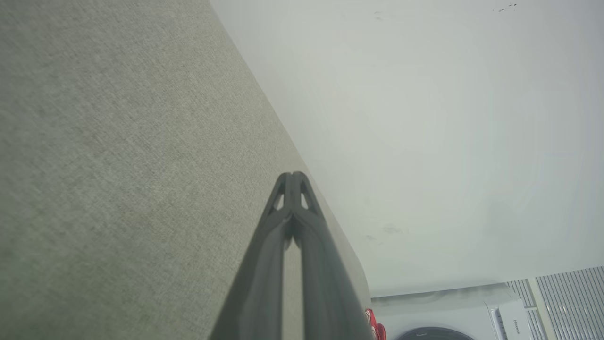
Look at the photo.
In camera coordinates, pixel <151, 216> has a depth of 16.1 centimeters.
The segment joining pixel <188, 142> and pixel <463, 262> has a length of 123.6 centimeters.
Going straight from pixel <118, 238> to pixel <336, 201> covers 76.9 centimeters.
The image puts pixel <336, 201> at a depth of 86.3 centimeters.
Pixel <118, 238> and pixel <463, 262> differ in depth, and the closer of them is pixel <118, 238>.
Of pixel <123, 48> and pixel <76, 56>, the shallower in depth is pixel <76, 56>.
In this image, the depth of pixel <188, 142> is roughly 20.8 centimeters.
